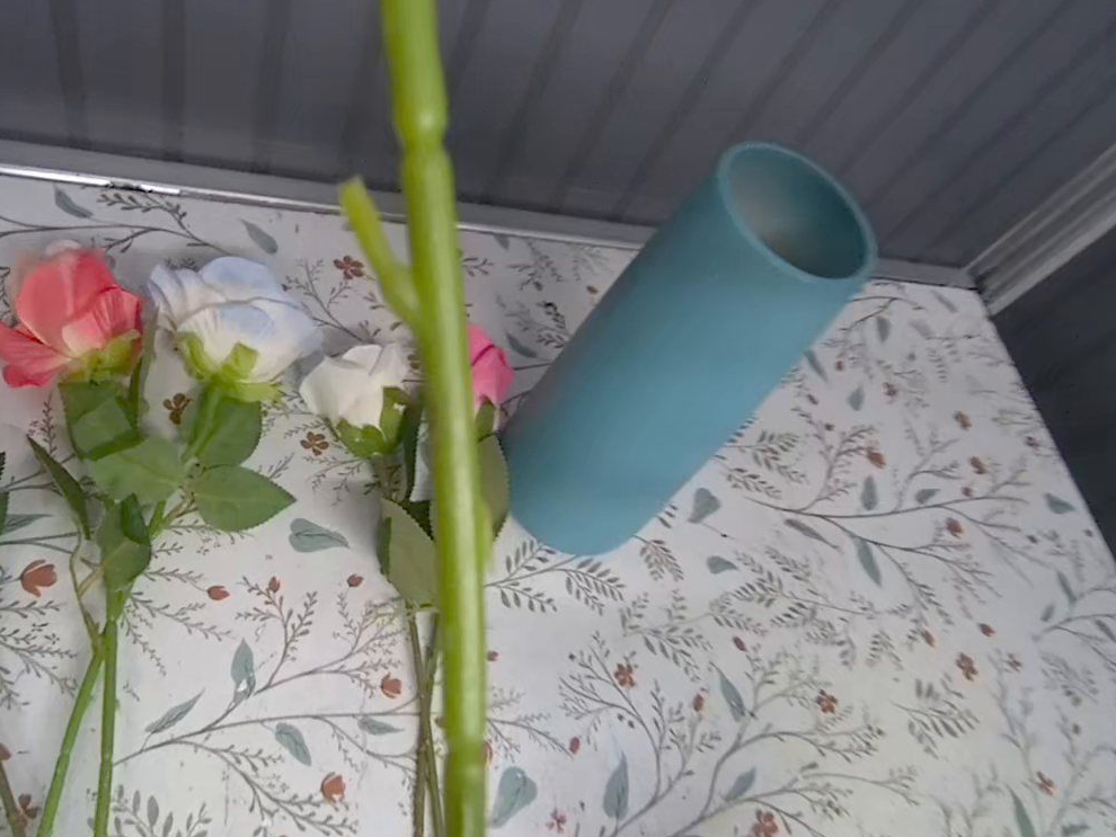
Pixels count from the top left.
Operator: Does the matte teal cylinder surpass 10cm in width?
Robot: No.
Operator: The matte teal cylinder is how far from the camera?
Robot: 27.5cm.
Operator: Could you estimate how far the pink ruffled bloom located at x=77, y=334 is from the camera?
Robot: 36.7cm.
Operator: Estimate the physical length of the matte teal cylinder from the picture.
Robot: 21.7cm.
